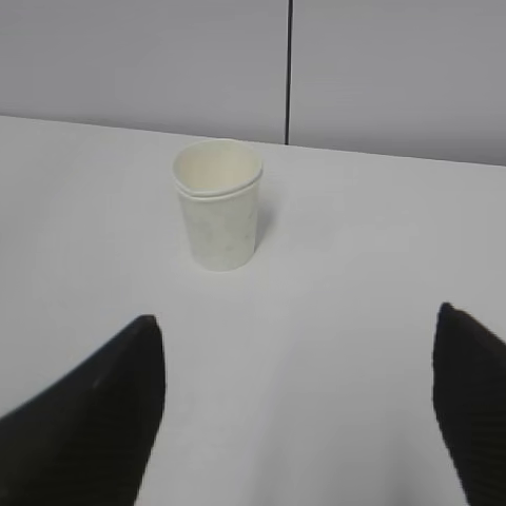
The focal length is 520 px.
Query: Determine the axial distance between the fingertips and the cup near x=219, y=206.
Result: 25.3 centimeters
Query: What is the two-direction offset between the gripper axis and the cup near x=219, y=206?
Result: left by 5.4 centimeters, down by 6.4 centimeters
